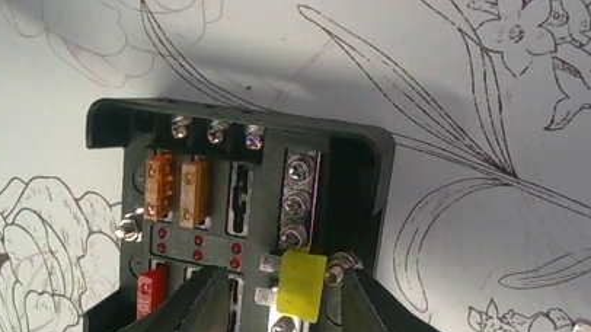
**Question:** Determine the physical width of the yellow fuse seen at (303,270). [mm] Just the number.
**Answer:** 12

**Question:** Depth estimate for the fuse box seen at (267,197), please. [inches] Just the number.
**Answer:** 6.5

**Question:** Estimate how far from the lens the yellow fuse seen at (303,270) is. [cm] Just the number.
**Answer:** 16.2

